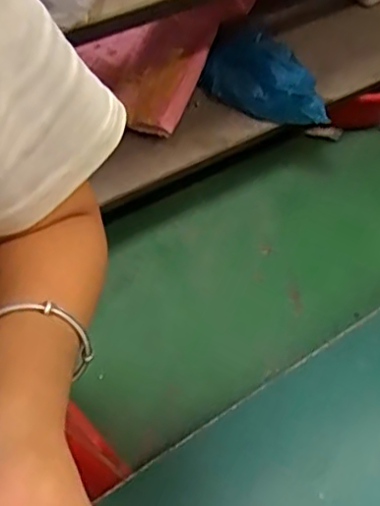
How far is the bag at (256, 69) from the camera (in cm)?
114.5
